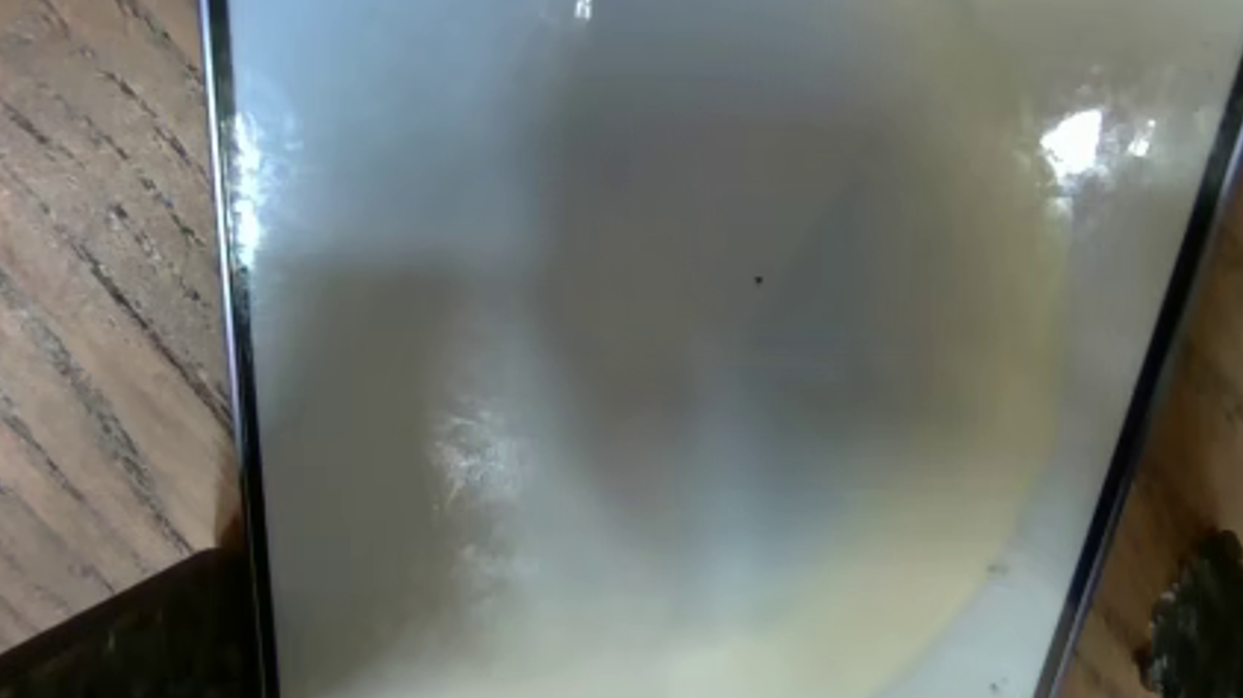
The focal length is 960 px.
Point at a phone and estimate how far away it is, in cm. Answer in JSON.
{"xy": [743, 33], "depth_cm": 7.4}
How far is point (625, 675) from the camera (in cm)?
9.4
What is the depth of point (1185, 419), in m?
0.093
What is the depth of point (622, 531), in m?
0.089
